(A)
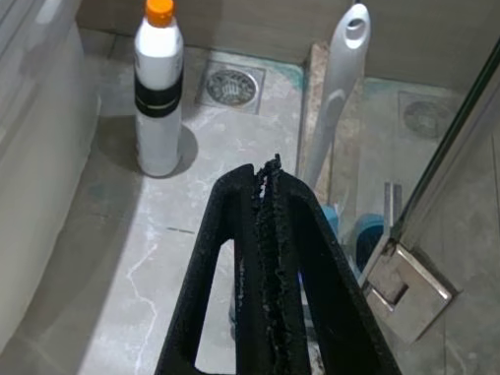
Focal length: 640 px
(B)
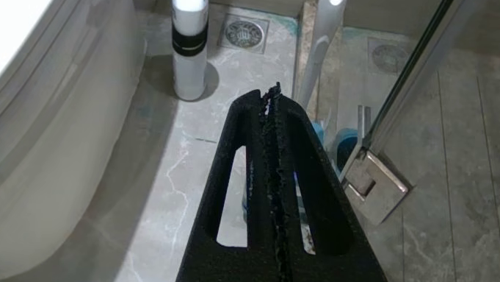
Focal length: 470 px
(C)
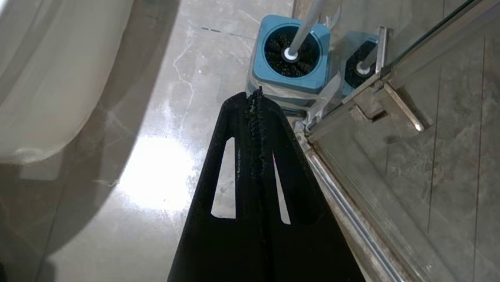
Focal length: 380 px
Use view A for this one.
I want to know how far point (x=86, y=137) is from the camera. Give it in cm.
83.5
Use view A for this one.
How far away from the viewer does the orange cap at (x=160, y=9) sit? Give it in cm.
66.1
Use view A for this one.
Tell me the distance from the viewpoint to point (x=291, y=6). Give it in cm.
93.8
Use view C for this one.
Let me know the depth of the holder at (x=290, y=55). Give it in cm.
50.7
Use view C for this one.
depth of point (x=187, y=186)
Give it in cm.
61.9
